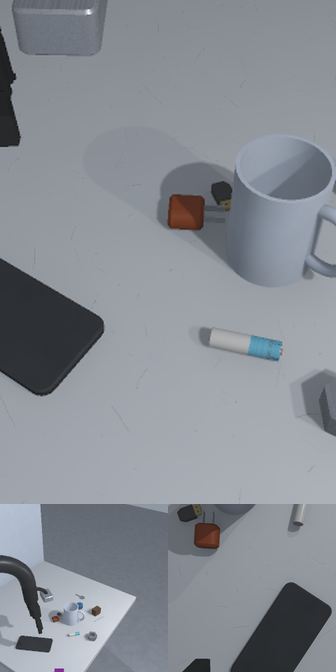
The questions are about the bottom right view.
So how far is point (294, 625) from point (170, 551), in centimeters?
19.6 centimeters
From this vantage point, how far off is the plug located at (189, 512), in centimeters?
22.6 centimeters
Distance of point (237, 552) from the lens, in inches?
8.9 inches
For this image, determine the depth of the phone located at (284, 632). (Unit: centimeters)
21.4 centimeters
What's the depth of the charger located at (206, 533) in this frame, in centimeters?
21.1 centimeters
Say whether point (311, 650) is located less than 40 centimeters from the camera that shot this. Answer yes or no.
yes
